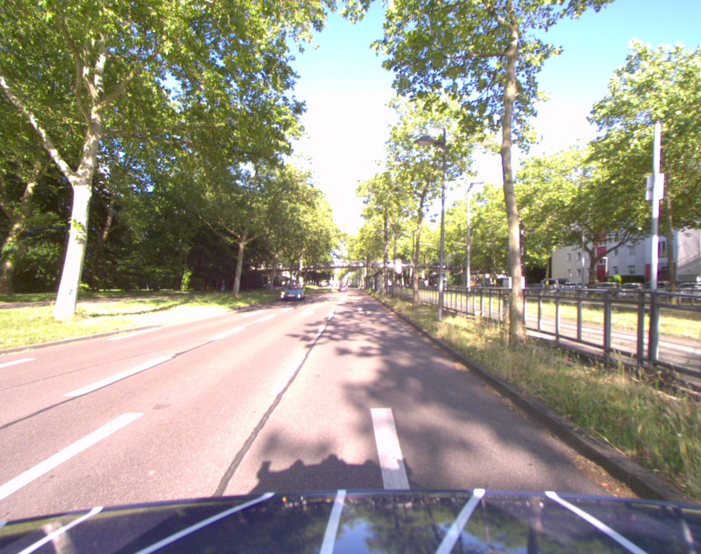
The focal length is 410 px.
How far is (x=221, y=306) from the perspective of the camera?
23.9 meters

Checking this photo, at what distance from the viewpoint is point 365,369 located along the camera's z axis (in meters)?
7.80

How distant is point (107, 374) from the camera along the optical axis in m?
7.74

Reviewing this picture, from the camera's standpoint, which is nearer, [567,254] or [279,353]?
[279,353]

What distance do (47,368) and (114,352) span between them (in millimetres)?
1943

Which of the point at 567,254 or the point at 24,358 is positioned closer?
the point at 24,358

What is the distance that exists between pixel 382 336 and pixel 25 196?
28.0 meters

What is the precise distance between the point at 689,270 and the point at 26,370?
55872mm

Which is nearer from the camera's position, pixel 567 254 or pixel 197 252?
pixel 197 252

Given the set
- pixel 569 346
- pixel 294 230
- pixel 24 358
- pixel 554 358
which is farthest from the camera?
pixel 294 230

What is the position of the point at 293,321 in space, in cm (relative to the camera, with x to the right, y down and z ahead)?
(-252, 197, 1785)

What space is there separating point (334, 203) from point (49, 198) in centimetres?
4230

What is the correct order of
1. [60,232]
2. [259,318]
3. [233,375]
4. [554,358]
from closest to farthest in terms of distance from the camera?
[554,358] < [233,375] < [259,318] < [60,232]

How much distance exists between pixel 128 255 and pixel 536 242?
161 feet

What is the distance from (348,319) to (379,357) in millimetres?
8849

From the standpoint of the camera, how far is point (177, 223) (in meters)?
37.7

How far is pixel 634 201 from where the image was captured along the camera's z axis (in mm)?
26554

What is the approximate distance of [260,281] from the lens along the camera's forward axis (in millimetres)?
73048

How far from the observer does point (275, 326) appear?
16016mm

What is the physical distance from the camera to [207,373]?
303 inches

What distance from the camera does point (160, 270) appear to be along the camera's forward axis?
36471 millimetres

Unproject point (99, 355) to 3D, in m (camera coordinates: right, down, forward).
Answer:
(-6.18, 1.93, 9.86)

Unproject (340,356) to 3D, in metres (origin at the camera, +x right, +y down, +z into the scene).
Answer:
(-0.23, 1.82, 9.23)
